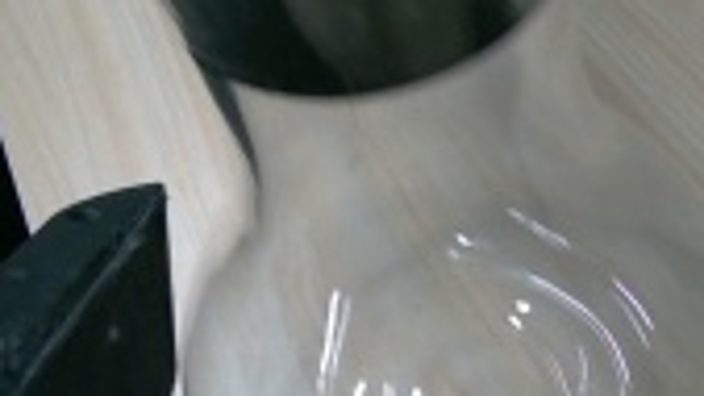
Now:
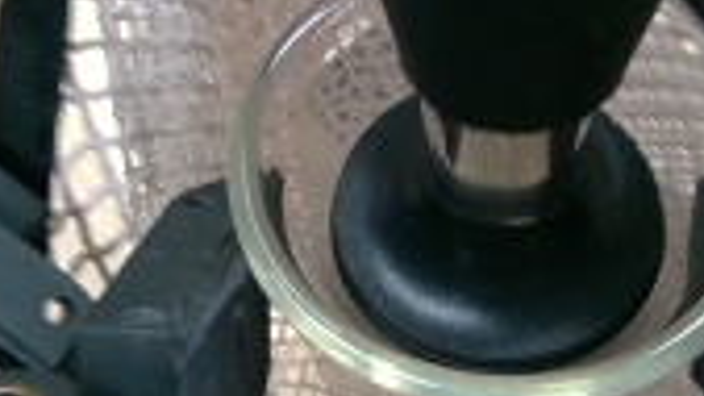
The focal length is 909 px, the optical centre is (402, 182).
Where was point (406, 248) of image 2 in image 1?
moved
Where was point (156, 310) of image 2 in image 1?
on the gripper
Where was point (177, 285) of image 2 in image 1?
on the gripper
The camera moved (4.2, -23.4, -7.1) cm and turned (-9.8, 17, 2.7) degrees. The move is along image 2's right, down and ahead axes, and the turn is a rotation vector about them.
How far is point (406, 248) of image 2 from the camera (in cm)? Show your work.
Same point in image 1: it moved, so can't triangulate
Depth ≈ 7.8 cm
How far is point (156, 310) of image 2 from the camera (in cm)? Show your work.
Same point in image 1: it moves with the camera, so can't triangulate
Depth ≈ 7.5 cm
